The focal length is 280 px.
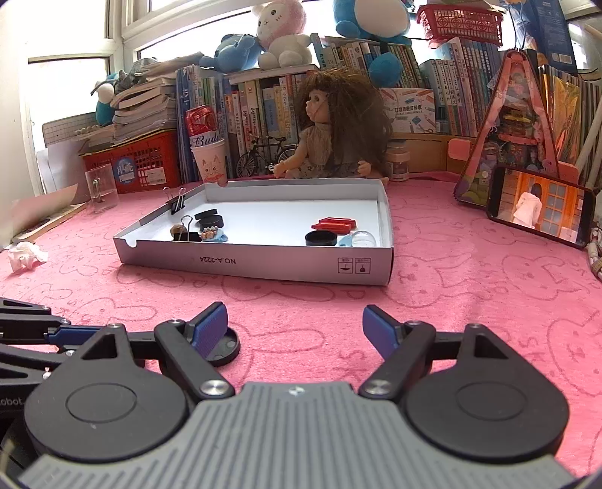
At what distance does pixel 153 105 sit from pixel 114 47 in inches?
20.52

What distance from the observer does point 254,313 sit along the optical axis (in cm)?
20.8

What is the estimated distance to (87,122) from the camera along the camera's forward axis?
667 millimetres

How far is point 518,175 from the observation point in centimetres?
28.5

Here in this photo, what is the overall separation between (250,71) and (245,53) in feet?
0.228

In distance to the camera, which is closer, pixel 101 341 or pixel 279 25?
pixel 101 341

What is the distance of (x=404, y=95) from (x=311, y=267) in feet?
1.504

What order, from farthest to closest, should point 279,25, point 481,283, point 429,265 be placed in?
point 279,25, point 429,265, point 481,283

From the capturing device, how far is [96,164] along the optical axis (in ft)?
2.230

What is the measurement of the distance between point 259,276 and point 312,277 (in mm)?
47

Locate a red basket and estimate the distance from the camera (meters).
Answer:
[136, 166], 0.657 meters

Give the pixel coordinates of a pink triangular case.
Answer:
(516,124)

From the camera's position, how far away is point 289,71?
540 mm

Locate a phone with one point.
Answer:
(538,205)

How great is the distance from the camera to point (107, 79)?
0.638 metres

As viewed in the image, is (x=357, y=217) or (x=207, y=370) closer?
(x=207, y=370)

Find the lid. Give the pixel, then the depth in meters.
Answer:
(226, 348), 0.172 meters

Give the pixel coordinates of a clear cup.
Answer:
[102, 188]

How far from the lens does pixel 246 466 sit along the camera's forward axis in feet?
0.110

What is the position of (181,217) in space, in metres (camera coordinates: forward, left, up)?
(0.401, 0.177, 0.032)

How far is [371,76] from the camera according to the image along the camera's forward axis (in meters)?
0.502

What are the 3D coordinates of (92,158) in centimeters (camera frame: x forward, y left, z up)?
(66.4, 62.8, 24.8)

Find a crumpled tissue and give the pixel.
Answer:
(26, 256)
